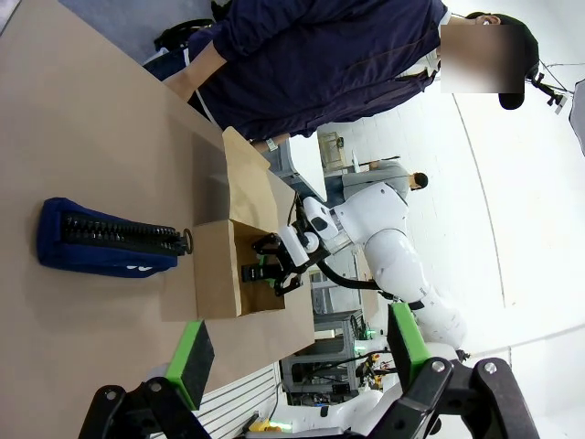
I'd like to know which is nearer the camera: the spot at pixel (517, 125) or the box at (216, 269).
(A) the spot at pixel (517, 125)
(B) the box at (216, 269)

(B)

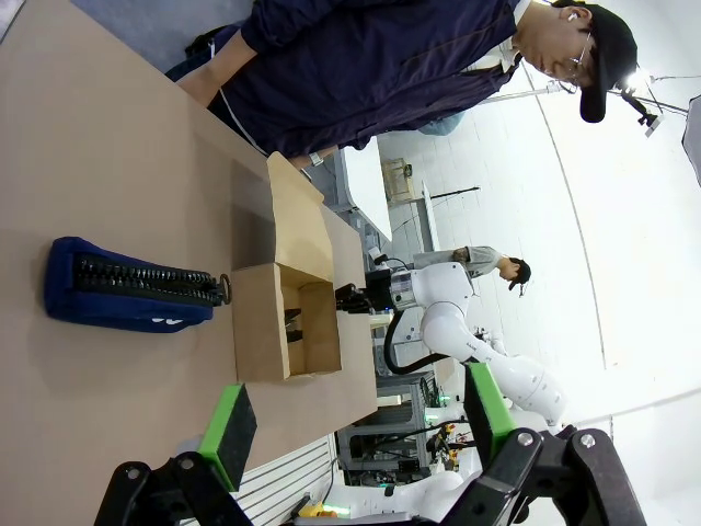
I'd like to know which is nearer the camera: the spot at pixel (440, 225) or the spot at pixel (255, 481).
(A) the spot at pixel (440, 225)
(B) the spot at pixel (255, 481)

(B)

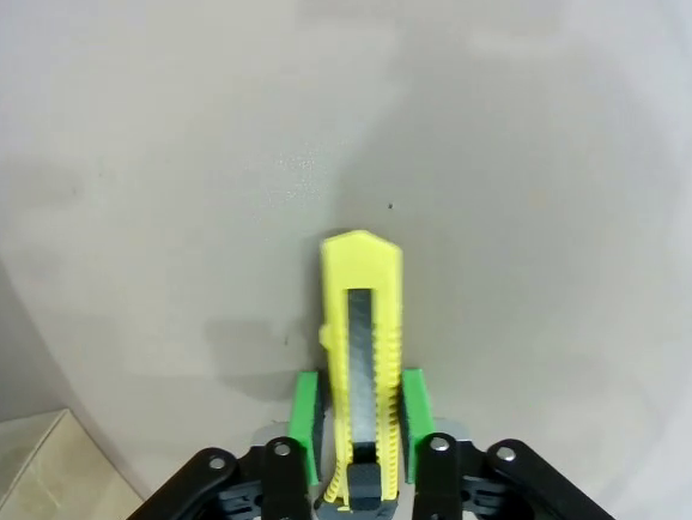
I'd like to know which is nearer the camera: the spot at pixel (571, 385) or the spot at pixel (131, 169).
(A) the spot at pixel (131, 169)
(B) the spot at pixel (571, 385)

(A)

